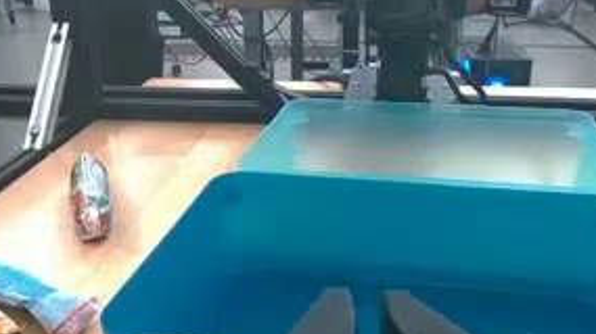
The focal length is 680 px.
[request] Given the spot at (569, 168) and the spot at (15, 224), return the one closer to the camera.
[reply] spot at (569, 168)
[request] Q: distance between the spot at (116, 197) and the spot at (496, 109) (cm)? Round it. Number only.
[reply] 33
[request] Find which of the spot at (496, 109) and the spot at (134, 151) lies farther from the camera.
[reply] spot at (134, 151)
